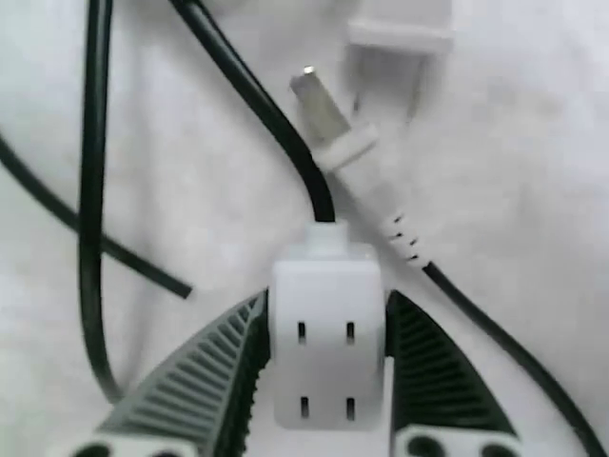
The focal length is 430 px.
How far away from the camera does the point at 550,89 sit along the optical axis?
91 mm

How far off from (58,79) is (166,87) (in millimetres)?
25

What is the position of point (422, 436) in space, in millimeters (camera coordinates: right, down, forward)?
(22, 36, 74)

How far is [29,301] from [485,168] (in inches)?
4.79

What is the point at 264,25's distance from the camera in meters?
0.093

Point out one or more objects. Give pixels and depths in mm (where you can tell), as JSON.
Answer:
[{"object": "white outlet socket", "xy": [328, 362], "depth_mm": 103}, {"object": "loose plug", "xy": [328, 119]}]

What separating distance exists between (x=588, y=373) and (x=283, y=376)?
0.085 meters

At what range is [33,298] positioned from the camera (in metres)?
0.118

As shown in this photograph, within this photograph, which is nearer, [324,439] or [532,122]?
[532,122]

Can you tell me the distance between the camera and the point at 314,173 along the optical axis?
9.9cm

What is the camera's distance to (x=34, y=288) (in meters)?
0.117

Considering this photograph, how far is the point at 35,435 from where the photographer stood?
0.139 meters

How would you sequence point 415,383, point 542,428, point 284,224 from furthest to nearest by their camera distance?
point 542,428 → point 284,224 → point 415,383

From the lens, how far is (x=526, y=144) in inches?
3.76

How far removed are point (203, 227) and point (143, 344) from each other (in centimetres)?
4.1

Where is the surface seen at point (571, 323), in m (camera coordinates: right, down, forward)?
(0.072, 0.026, 0.113)

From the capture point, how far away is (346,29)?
0.092 meters

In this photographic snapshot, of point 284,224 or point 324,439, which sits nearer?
point 284,224
